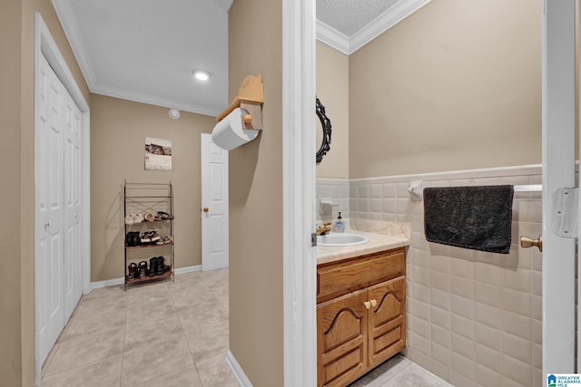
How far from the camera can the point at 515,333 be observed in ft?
4.00

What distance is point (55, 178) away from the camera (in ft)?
6.10

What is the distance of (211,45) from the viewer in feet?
7.24

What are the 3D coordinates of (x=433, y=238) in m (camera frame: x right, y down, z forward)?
(0.90, 0.29, 1.50)

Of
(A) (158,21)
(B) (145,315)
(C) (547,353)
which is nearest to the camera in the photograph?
(C) (547,353)

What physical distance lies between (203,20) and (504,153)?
228cm

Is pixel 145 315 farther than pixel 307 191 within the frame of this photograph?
Yes

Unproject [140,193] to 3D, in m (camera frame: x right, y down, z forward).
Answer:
(-2.04, 0.00, 3.21)

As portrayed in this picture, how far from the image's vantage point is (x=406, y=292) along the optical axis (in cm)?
169

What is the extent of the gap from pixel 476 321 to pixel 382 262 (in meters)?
0.58

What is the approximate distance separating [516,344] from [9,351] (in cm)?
247

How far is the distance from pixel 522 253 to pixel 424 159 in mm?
738

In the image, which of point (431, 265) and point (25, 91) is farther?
point (431, 265)

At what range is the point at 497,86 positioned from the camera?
1327 millimetres

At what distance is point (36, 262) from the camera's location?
4.21 ft

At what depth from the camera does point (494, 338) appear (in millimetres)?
1290

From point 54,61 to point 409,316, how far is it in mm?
3127

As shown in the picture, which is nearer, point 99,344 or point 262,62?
point 262,62

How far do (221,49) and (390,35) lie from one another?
1517mm

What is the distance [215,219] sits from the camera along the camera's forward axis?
3729 millimetres

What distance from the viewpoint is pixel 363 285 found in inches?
54.7

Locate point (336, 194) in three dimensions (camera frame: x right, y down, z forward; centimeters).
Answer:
(41, 1, 211)

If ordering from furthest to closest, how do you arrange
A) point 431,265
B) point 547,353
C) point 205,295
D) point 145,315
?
1. point 205,295
2. point 145,315
3. point 431,265
4. point 547,353
